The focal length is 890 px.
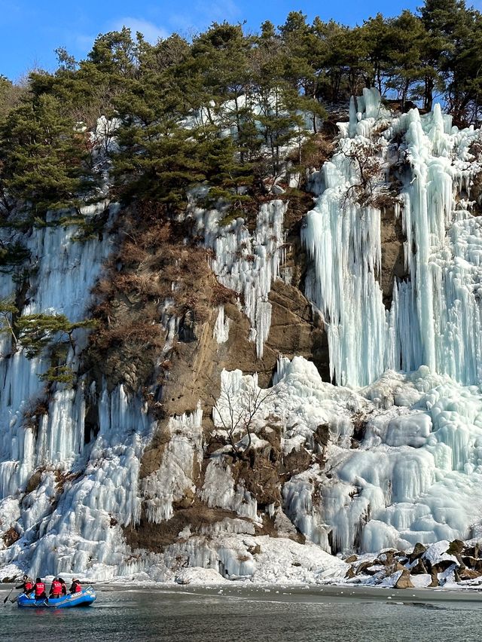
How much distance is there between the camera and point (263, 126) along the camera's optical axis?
139 feet

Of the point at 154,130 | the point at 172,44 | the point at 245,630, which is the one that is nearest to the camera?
the point at 245,630

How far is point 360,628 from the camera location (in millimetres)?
20359

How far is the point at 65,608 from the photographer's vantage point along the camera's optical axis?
26.9 m

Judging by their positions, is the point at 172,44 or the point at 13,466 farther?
the point at 172,44

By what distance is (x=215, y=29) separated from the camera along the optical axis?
5244 cm

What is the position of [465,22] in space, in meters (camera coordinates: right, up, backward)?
(10.97, 14.59, -43.75)

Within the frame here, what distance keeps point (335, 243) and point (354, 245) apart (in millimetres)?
792

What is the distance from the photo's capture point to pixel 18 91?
206 ft

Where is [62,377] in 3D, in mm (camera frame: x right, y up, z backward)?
(-7178, -2251, -35844)

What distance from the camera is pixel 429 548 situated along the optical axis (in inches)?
1096

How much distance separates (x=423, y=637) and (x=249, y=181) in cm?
2395

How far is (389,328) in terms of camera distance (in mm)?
35781

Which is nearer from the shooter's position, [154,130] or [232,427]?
[232,427]

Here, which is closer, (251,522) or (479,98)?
(251,522)

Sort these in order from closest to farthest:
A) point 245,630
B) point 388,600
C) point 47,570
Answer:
point 245,630 < point 388,600 < point 47,570

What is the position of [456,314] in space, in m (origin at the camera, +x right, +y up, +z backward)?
(8.42, 0.25, -34.88)

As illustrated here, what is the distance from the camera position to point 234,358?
3628 cm

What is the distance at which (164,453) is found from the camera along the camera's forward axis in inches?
1293

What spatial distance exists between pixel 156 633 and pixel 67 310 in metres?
21.7

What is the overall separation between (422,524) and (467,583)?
3.42 metres

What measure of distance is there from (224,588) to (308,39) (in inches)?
1165

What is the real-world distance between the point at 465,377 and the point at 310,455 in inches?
264
